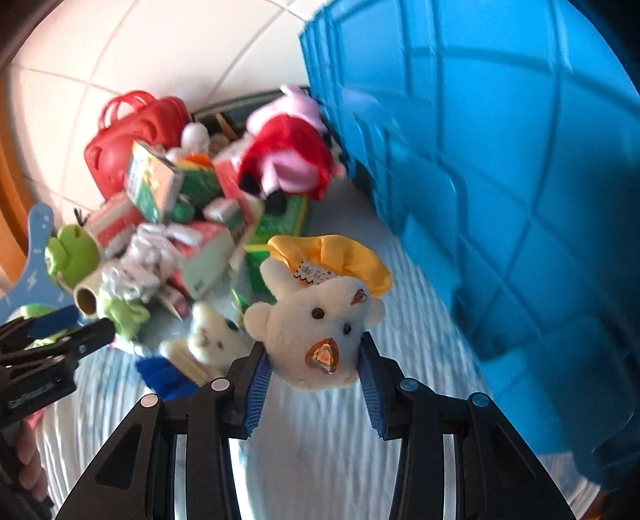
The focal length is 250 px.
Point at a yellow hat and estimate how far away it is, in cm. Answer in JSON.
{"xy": [341, 255], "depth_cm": 13.6}
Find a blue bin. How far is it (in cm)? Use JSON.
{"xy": [487, 123], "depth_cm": 6.0}
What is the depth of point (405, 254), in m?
0.268
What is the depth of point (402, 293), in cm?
23.3
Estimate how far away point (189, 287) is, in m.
0.236
